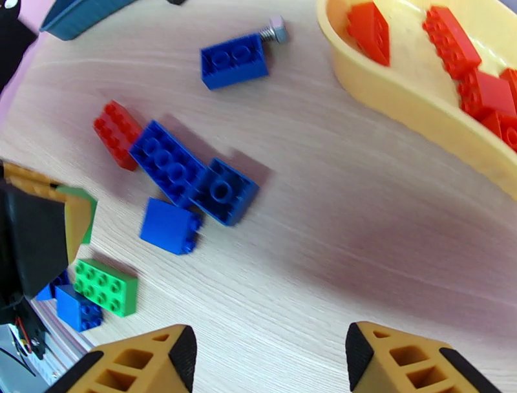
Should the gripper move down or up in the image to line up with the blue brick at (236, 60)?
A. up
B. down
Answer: A
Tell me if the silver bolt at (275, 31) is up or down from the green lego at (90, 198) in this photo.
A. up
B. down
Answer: A
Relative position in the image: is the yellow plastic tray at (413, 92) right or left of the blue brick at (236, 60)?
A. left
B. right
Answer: B
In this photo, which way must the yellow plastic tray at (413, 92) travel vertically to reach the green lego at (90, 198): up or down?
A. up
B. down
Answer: B
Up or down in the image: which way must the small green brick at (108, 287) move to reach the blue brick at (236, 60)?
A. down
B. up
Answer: B
